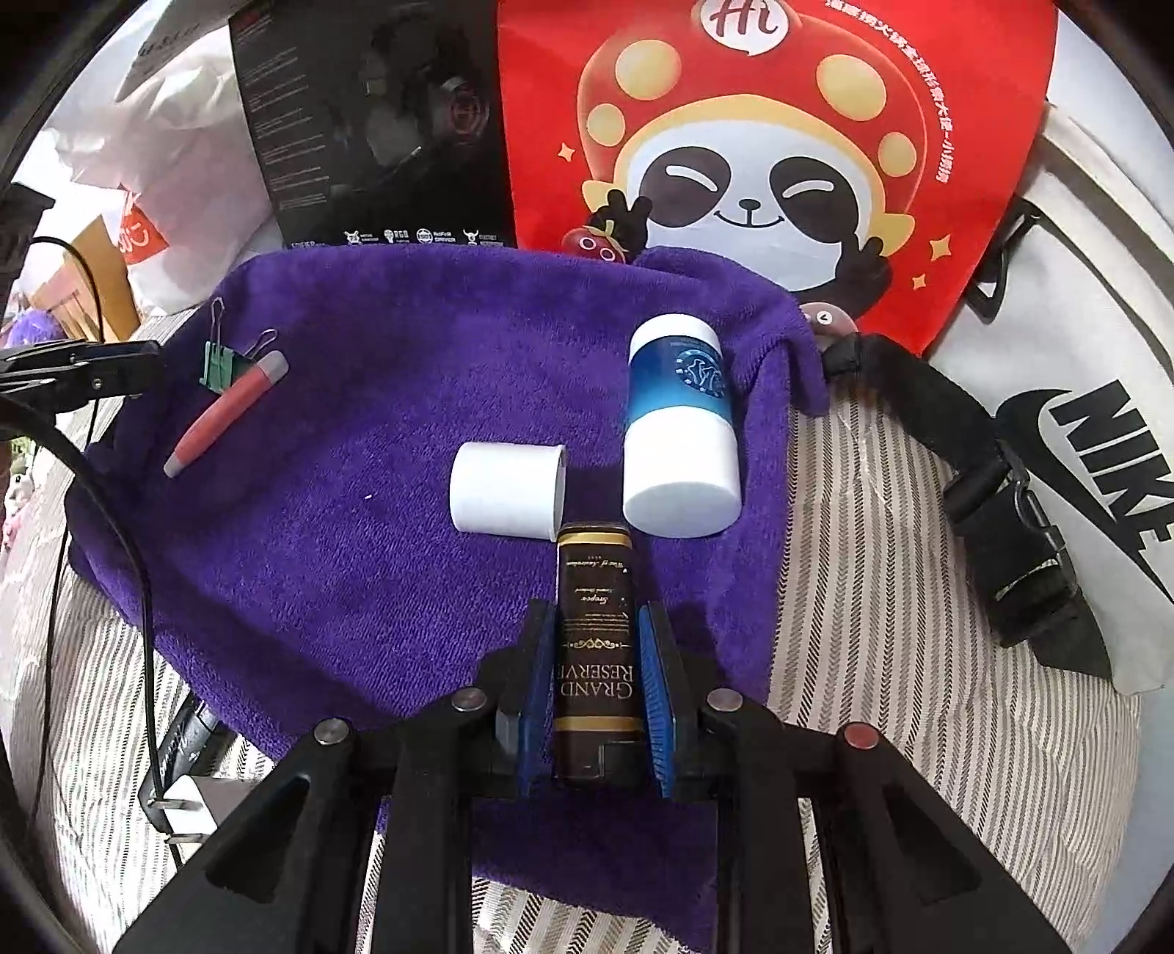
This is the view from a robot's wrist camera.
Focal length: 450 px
The direct distance between the red panda bag at (845, 150) and the white cylinder at (503, 488) works out to 0.181 m.
The range from the camera to the purple towel at (315, 581) is 0.134 m.
Seen from the camera, the white cylinder at (503, 488) lies at a depth of 0.125 m.
Width-wise, the white cylinder at (503, 488) comes in at 0.034 m.
